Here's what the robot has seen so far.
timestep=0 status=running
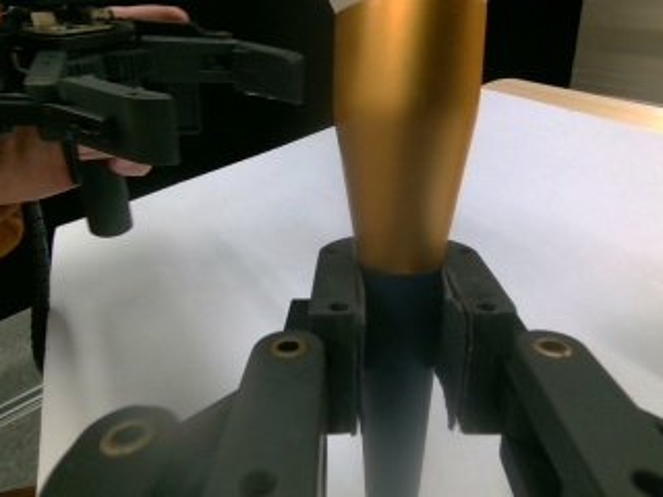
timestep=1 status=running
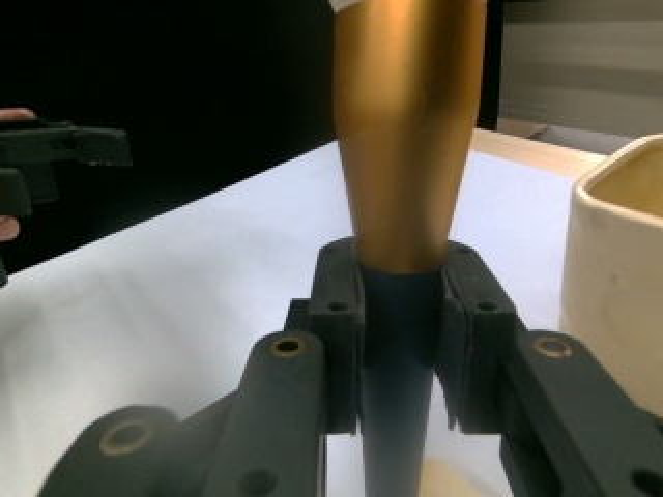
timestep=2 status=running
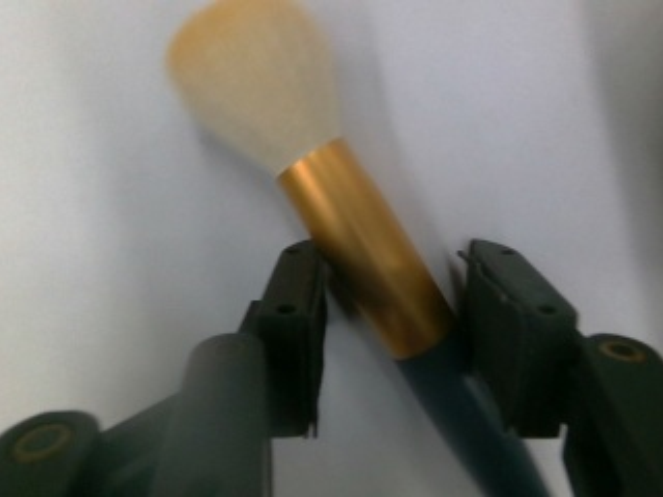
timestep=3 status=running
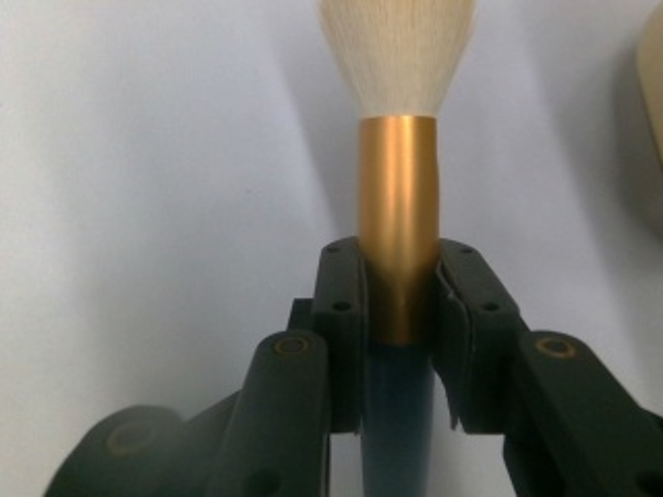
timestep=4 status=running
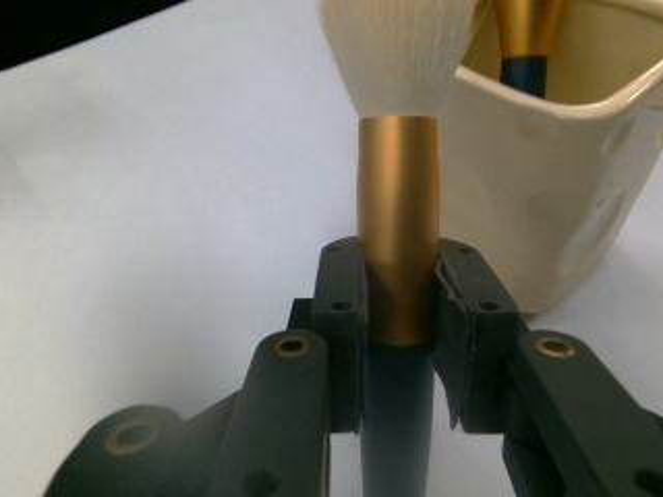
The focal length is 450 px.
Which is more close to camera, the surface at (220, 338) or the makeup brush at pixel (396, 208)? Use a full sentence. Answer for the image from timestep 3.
Out of the surface at (220, 338) and the makeup brush at pixel (396, 208), closest to the camera is the makeup brush at pixel (396, 208).

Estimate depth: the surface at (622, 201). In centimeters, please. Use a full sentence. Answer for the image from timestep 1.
The range from the camera to the surface at (622, 201) is 21.1 cm.

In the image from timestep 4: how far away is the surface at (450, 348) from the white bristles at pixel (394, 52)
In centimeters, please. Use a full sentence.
As the crow flies, the white bristles at pixel (394, 52) to the surface at (450, 348) is 5.0 cm.

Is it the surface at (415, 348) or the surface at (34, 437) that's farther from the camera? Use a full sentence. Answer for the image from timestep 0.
Between the surface at (34, 437) and the surface at (415, 348), the one that lies farther from the camera is the surface at (34, 437).

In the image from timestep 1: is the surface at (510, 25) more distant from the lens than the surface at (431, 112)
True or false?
True

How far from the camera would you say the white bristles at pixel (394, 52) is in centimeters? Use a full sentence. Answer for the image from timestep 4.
From where the picture was taken, the white bristles at pixel (394, 52) is about 7.3 cm away.

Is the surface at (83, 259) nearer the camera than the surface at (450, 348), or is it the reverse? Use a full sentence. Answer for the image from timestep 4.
In the depth comparison of the surface at (83, 259) and the surface at (450, 348), the closer one is the surface at (450, 348).

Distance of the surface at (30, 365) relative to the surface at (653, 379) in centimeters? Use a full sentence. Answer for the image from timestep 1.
The 3D distance between the surface at (653, 379) and the surface at (30, 365) comes to 38.8 cm.

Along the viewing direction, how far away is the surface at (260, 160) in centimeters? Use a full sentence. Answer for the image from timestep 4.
The camera sees the surface at (260, 160) at a depth of 29.6 cm.

